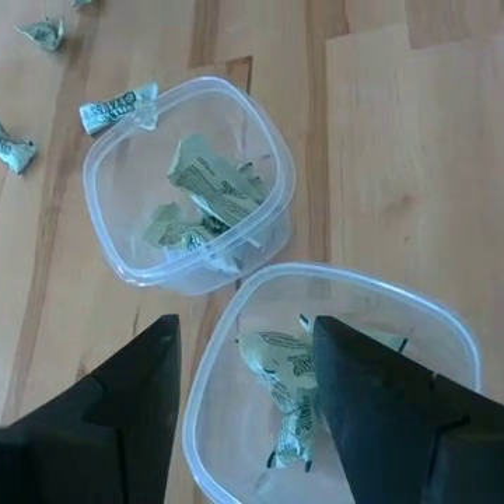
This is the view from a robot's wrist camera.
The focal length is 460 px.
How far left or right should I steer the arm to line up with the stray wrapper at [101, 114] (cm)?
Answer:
7.8 cm to the left or so.
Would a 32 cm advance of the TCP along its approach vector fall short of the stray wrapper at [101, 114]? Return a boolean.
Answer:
false
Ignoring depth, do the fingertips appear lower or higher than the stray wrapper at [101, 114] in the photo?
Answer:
The fingertips are lower in the photo.
